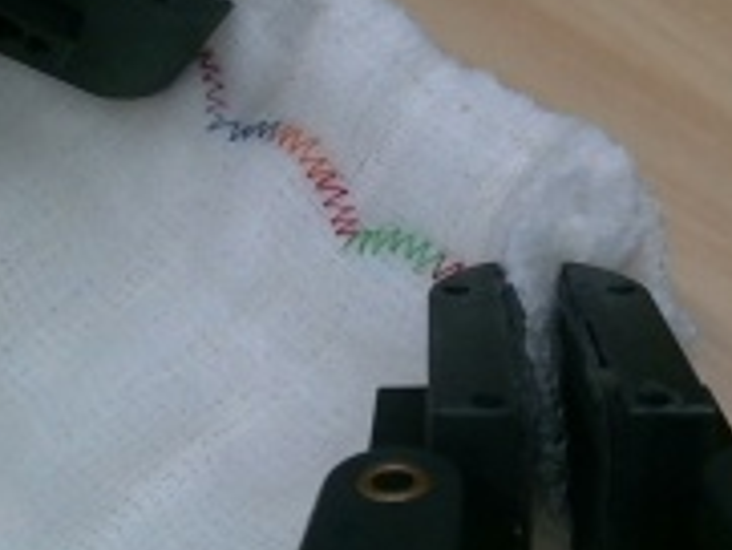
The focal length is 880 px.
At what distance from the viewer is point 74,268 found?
0.394 ft

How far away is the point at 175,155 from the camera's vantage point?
0.406ft

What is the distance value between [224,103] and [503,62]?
0.315ft

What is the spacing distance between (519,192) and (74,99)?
0.233 feet

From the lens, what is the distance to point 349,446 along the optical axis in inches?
3.78

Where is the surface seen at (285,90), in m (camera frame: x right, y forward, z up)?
(-0.011, 0.122, 0.025)

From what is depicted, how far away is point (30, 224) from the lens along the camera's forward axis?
125 mm

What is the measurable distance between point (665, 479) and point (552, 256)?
3.3 centimetres

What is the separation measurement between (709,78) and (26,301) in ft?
0.499

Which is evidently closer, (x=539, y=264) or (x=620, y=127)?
(x=539, y=264)

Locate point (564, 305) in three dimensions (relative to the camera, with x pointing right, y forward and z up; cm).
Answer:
(2.1, 9.2, -0.3)

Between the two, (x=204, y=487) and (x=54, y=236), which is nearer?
(x=204, y=487)

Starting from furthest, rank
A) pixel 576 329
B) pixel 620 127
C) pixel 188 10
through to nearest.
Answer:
pixel 620 127
pixel 188 10
pixel 576 329

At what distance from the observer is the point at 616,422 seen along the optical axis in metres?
0.070

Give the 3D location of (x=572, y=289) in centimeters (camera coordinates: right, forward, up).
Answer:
(2.2, 9.1, -0.1)

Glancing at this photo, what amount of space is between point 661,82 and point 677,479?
0.476ft

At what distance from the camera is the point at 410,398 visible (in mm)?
84

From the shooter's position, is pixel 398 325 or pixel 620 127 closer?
pixel 398 325

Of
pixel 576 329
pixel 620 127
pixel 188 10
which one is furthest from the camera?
pixel 620 127

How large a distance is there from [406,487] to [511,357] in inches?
0.68

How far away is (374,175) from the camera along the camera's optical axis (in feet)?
0.367

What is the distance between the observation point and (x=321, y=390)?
100 mm

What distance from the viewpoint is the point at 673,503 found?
0.233ft
